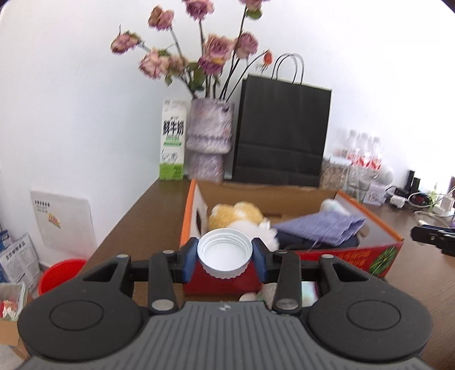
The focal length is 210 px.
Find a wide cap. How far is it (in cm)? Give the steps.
Position in the image: (225, 253)
Opposite edges: (223, 228), (226, 278)
Apparent span = sqrt((226 - 223)**2 + (278 - 228)**2) = 50 px
Physical span ~ 3.4 cm
Distance = focal length * physical span / apparent span = 210 * 3.4 / 50 = 14.3 cm
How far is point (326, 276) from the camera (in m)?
0.075
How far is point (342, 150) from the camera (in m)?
0.671
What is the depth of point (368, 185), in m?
0.570
